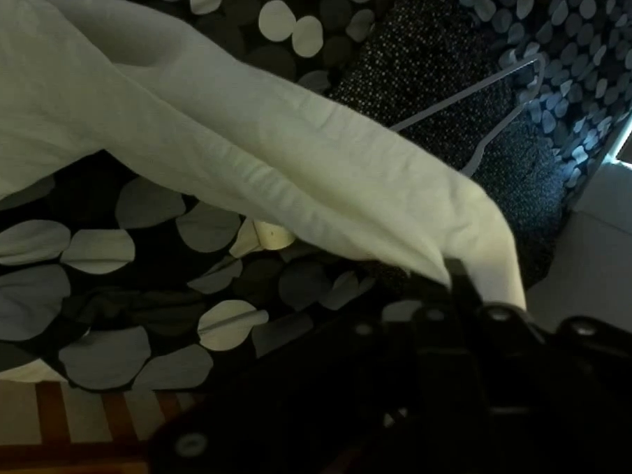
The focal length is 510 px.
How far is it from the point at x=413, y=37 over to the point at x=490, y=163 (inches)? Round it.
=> Roughly 11 inches in a straight line.
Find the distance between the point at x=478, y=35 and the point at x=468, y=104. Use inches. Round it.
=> About 4 inches apart.
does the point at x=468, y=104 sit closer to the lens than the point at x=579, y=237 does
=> yes
